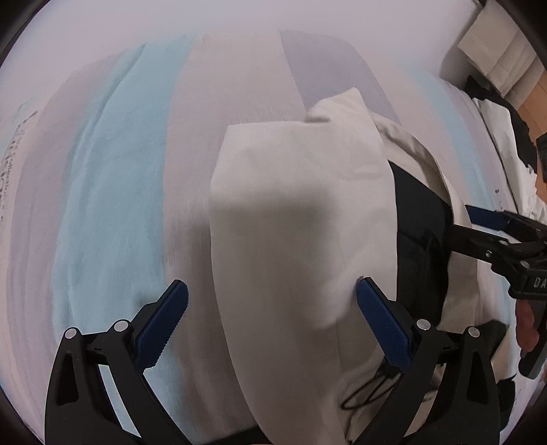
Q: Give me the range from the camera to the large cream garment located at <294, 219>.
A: About 9.3 cm
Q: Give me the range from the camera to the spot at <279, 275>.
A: About 9.2 cm
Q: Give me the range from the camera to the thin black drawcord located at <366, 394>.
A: About 9.9 cm
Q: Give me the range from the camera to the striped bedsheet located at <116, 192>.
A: About 14.4 cm
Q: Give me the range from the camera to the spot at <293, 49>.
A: About 23.4 cm
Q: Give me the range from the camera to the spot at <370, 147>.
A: About 10.4 cm
